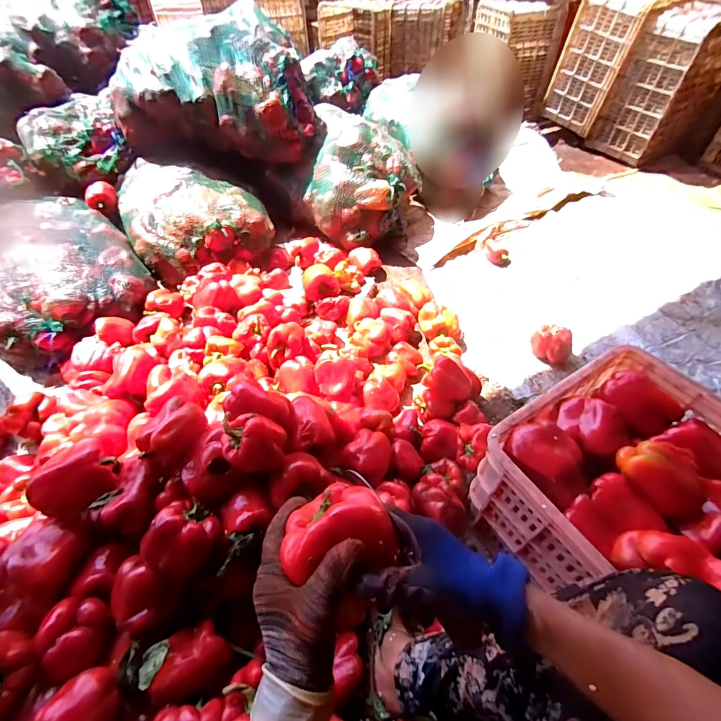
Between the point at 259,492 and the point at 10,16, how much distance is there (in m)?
2.14

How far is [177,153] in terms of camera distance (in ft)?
4.39

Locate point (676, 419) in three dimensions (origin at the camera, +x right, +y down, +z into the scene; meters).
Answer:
(0.505, 0.094, 0.609)

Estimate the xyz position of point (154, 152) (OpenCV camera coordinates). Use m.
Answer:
(-0.711, -0.719, 1.314)

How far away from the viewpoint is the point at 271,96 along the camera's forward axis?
3.922 ft

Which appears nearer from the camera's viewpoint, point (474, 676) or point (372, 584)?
point (372, 584)

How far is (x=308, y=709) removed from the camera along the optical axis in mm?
256

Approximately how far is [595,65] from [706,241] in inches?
39.61

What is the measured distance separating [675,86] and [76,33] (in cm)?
240.8

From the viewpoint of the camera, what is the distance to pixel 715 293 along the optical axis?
3.902 ft

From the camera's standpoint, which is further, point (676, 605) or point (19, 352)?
point (19, 352)

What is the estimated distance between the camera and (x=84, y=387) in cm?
90.0

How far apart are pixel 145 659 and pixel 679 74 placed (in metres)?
2.42

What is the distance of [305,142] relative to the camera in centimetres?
131.8

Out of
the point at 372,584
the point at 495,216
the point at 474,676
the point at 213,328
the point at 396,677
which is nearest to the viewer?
the point at 372,584

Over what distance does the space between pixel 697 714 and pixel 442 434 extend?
1.872 feet

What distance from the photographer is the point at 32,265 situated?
3.261 ft

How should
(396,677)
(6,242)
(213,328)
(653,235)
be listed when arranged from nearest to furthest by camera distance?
1. (396,677)
2. (213,328)
3. (6,242)
4. (653,235)

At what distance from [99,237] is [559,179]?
5.808 ft

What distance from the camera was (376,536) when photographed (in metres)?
0.31

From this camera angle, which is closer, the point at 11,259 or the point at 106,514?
the point at 106,514

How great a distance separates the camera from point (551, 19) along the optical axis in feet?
5.85

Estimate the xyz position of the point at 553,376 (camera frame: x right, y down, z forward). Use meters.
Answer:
(0.503, 0.042, 0.994)
